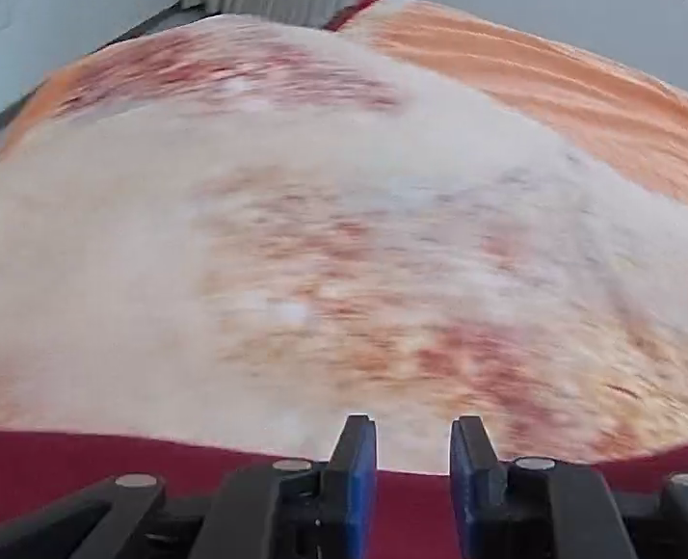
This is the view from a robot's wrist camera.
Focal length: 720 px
[request] Can you estimate how far the spot at pixel (x=541, y=16) is from the spot at pixel (x=162, y=462)?
A: 1118 millimetres
B: 552 millimetres
C: 2265 millimetres
[reply] C
[request] Q: distance between the spot at pixel (x=435, y=318) and the spot at pixel (x=271, y=497)?
A: 206 millimetres
B: 646 millimetres
C: 116 millimetres
D: 364 millimetres
[reply] A
[request] I'd like the distance from the camera to the spot at pixel (x=355, y=21).
A: 992 millimetres
B: 2244 millimetres
C: 1492 millimetres
D: 3373 millimetres
[reply] A
[request] Range to the spot at pixel (x=182, y=17)?
A: 2137 millimetres
B: 1520 millimetres
C: 769 millimetres
D: 1081 millimetres
[reply] A
